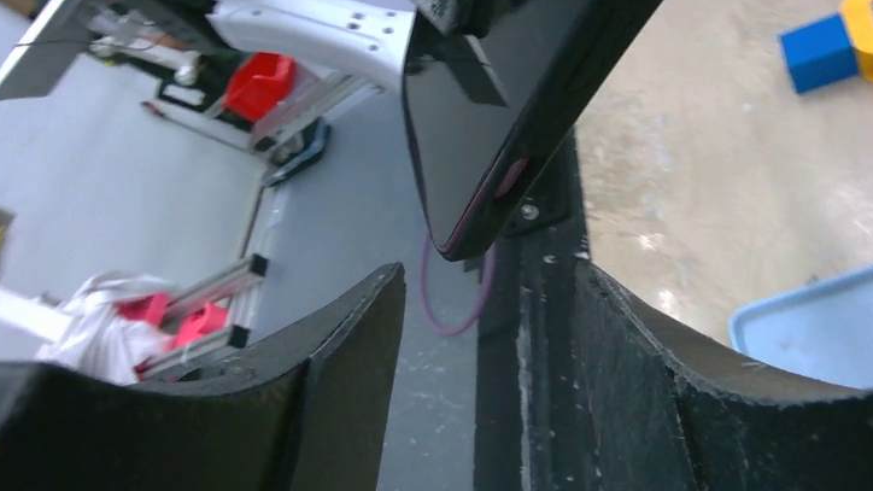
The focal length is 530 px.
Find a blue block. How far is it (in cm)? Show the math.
Location: (820, 57)
Opposite edges: (808, 24), (829, 83)
Size in the image = √((829 − 808)² + (83 − 24)²) = 63 px
Physical size ≈ 4.2 cm
Depth = focal length × physical size ÷ size in the image = 530 × 4.2 ÷ 63 = 35.3 cm
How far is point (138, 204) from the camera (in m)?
2.403
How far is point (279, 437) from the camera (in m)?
0.060
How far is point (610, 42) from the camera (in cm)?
8.4
